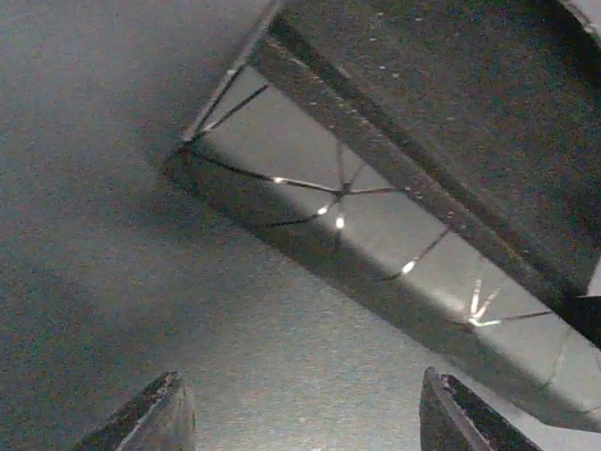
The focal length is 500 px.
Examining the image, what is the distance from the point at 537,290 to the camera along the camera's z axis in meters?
0.184

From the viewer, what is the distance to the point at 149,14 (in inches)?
4.96

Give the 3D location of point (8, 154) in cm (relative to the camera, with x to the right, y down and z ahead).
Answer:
(-6.2, -1.5, 10.6)

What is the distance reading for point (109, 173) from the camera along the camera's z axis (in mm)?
116

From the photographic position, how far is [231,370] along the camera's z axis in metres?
0.126

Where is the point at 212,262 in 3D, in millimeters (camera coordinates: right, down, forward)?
(-22, 9, 127)

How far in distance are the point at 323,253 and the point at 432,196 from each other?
5.6 cm

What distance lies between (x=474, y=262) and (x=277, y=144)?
6.0cm

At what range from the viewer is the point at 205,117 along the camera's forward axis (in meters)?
0.101

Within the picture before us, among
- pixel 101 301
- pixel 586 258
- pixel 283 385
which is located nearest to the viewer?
pixel 101 301

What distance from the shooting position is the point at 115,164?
117 millimetres

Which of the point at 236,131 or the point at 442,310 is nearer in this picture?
the point at 236,131

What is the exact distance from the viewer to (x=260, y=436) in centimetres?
12.8

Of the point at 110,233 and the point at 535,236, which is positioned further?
the point at 535,236

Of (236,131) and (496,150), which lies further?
(496,150)

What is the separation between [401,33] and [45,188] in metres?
0.108

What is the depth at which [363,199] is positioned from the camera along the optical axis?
0.379 feet

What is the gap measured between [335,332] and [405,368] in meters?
0.029

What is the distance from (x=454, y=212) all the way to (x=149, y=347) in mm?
104

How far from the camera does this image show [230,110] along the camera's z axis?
10.2cm

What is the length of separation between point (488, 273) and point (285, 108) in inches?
2.70

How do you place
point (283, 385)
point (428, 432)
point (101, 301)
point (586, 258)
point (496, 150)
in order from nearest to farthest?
point (428, 432)
point (101, 301)
point (283, 385)
point (496, 150)
point (586, 258)

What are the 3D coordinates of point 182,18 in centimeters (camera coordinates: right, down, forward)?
(-3.1, -5.4, 13.1)
